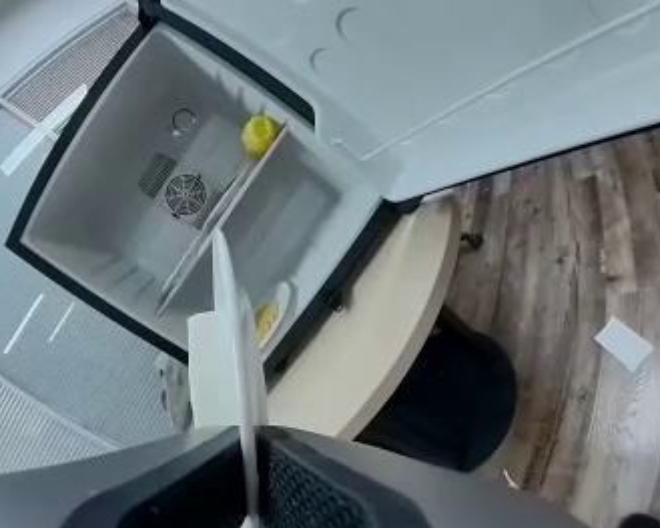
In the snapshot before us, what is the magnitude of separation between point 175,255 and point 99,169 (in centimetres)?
23.0

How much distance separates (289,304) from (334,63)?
1.086ft

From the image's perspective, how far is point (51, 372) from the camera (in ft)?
3.043

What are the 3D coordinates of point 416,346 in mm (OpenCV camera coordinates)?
(97, 89, 334)

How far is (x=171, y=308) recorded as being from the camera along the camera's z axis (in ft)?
1.553

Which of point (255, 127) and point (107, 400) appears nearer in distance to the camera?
point (255, 127)

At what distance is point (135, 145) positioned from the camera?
1.583 ft

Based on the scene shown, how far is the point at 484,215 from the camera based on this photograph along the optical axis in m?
1.437

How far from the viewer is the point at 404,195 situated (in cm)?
35.9

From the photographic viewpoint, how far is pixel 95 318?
1081 millimetres

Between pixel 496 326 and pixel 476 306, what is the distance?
13.5 centimetres

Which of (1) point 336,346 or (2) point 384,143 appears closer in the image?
(2) point 384,143

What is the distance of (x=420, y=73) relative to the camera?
0.268 metres

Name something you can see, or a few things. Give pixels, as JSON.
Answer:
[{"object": "plate", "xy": [233, 360]}]

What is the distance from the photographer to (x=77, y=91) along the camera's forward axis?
47.85 inches

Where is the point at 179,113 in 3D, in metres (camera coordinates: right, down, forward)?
(-0.285, -0.308, 0.522)

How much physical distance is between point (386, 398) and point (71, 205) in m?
0.545

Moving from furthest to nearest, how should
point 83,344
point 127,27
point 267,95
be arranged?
point 127,27, point 83,344, point 267,95
